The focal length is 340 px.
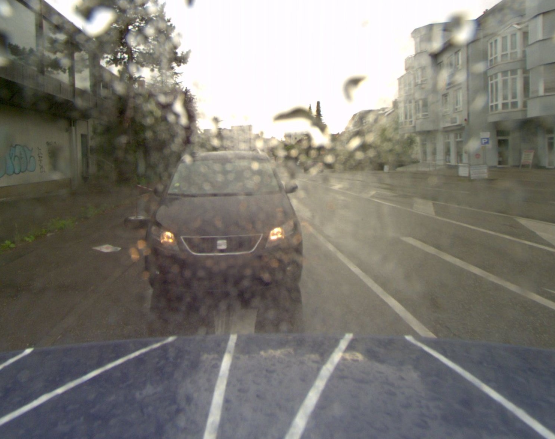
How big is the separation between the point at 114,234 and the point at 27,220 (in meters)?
2.98

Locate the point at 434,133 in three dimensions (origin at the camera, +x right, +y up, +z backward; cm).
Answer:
(1371, 783, -3153)

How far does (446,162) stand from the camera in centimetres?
2977

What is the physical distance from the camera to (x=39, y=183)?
1303cm

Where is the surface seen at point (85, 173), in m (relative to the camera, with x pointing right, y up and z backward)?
(-10.01, 2.31, -16.47)

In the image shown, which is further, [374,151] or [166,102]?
[374,151]

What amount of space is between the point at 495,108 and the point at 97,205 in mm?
24266

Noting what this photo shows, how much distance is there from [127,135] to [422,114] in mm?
24990

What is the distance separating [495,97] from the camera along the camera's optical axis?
2275cm

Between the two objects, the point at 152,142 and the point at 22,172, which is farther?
the point at 152,142

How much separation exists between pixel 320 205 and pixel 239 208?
8.20 meters

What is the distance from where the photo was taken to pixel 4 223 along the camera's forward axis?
25.3 ft

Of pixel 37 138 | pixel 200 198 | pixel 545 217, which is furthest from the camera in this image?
pixel 37 138

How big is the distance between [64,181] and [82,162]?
168 centimetres

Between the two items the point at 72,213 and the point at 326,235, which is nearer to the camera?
the point at 326,235

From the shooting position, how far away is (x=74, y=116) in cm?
1406

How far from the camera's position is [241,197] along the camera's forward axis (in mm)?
5050

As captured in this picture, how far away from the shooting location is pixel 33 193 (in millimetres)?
12742

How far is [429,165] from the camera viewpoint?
3148 cm

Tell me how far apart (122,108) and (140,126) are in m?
1.96

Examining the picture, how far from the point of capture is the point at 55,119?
550 inches

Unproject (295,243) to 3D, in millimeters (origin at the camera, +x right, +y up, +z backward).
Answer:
(163, -236, -3793)

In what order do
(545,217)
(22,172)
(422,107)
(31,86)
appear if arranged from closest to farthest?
(545,217)
(31,86)
(22,172)
(422,107)
